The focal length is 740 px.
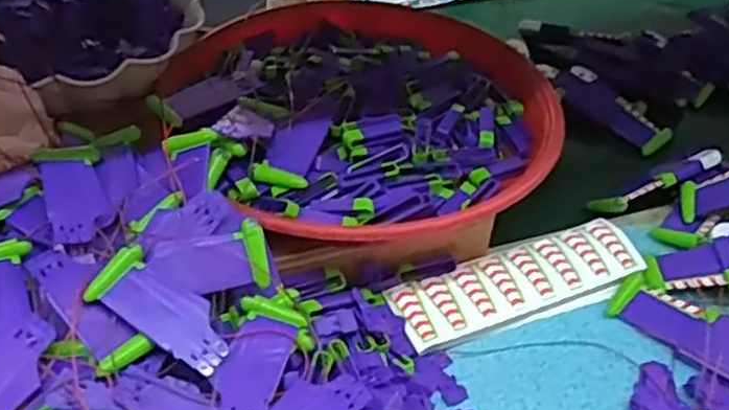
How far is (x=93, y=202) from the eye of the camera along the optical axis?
472 mm

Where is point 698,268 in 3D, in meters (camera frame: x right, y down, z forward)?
(0.248, 0.047, 0.564)

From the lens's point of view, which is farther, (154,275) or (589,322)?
(589,322)

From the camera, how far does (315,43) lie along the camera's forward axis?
0.666m

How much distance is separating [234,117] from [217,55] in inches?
4.31

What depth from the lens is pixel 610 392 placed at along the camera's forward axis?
1.652ft

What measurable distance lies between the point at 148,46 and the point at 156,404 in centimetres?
33.1

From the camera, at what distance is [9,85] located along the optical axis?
534 mm

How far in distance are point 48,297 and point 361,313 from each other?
0.647 ft

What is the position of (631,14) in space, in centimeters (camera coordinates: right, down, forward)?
(32.2, -23.0, 90.4)

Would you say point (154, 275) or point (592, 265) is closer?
point (154, 275)

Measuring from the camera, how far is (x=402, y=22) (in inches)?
26.83

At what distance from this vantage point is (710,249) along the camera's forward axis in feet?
1.876

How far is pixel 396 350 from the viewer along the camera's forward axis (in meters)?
0.502

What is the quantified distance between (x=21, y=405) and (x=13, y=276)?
81mm

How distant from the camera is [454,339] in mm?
513

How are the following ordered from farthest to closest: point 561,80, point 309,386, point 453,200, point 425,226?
1. point 561,80
2. point 453,200
3. point 425,226
4. point 309,386

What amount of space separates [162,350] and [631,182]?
445 millimetres

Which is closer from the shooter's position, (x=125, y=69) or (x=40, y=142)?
(x=40, y=142)

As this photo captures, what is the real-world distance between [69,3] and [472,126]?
356mm

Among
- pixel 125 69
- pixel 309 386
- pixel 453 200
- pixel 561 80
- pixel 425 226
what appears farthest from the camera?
pixel 561 80

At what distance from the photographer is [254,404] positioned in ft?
1.364

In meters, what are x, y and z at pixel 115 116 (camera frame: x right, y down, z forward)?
(-0.208, -0.073, 0.608)
